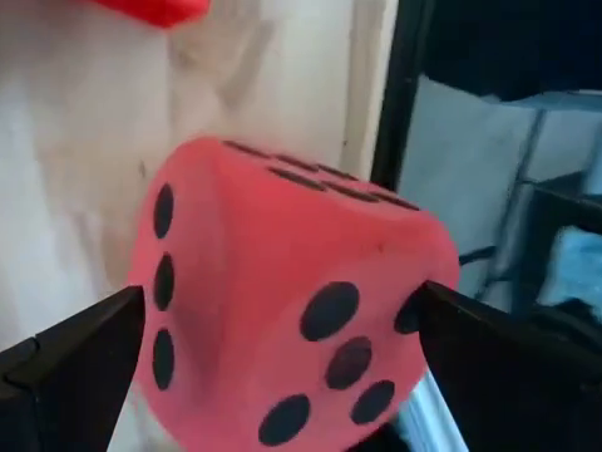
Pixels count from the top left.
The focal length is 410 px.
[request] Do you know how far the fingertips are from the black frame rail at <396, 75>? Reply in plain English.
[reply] The straight-line distance between the gripper tips and the black frame rail at <396, 75> is 12.5 cm.
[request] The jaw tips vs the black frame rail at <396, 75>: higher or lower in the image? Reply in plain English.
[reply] In the image, the jaw tips appear lower than the black frame rail at <396, 75>.
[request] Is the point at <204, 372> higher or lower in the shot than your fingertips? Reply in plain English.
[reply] The point at <204, 372> is lower in the shot.
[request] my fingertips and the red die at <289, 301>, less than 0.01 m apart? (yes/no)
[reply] No.
